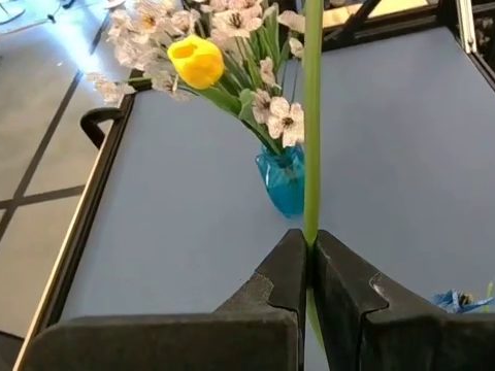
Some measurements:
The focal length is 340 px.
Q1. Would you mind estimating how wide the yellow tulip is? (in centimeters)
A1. Close to 3.5 cm.

